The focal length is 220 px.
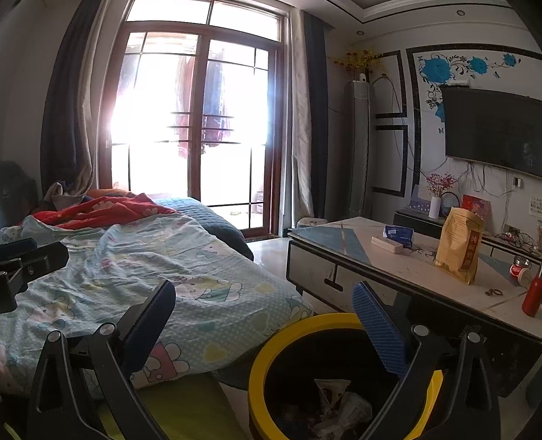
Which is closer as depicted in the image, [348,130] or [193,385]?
[193,385]

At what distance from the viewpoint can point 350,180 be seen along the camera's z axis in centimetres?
228.5

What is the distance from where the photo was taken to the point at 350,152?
222.2cm

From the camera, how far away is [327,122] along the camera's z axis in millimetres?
2170

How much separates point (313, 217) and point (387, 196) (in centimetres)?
95.5

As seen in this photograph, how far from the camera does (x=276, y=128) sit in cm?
213.8

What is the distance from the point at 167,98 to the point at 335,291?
6.381 ft

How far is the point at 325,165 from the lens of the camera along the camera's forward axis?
7.452 feet

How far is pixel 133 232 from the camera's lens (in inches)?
21.33

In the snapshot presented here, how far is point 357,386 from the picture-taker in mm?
314

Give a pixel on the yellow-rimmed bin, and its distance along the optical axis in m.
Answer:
(266, 359), 0.252 m

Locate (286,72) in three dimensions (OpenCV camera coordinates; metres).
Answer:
(0.173, -1.563, 1.941)

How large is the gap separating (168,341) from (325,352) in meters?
0.27

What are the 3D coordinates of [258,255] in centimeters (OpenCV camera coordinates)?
(-11.3, 31.7, 194.1)

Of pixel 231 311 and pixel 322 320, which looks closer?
pixel 231 311

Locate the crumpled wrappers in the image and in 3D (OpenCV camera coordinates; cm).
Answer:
[337, 402], at (13.9, 36.8, 31.3)

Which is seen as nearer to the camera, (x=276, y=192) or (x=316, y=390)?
(x=316, y=390)

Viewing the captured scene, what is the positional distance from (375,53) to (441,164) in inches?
64.71

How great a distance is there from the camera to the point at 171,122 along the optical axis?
1.65 m
